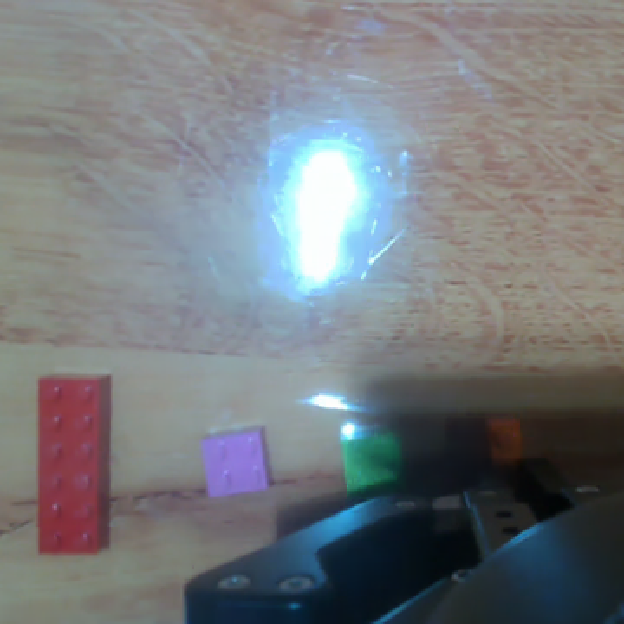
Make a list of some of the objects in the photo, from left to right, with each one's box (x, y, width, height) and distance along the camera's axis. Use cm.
red lego brick: [38, 376, 73, 177], 21.1 cm
purple lego brick: [201, 428, 68, 69], 21.4 cm
green lego brick: [341, 430, 63, 66], 22.0 cm

